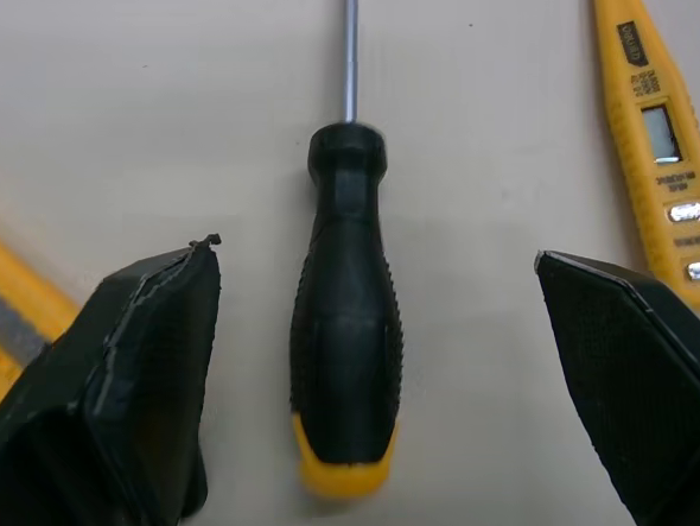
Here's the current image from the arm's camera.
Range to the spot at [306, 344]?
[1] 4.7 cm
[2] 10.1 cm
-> [2]
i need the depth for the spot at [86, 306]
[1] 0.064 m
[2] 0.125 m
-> [1]
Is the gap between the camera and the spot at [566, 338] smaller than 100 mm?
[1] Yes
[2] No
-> [1]
